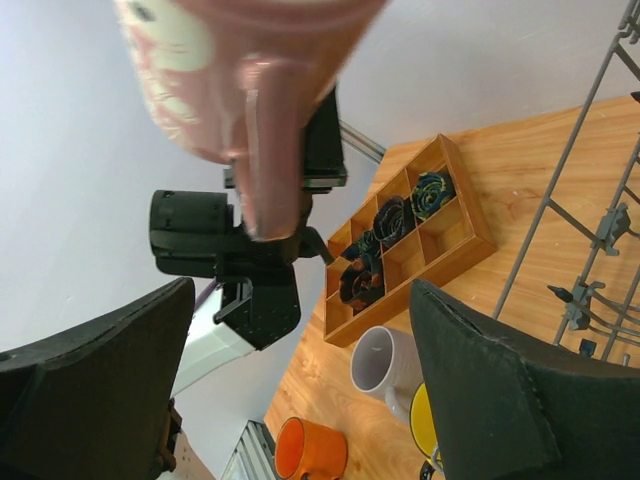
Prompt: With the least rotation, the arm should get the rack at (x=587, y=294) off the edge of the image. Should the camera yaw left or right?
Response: left

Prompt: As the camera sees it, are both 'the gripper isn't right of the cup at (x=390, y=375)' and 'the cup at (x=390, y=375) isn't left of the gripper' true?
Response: yes

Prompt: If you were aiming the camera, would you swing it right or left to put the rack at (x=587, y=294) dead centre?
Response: right

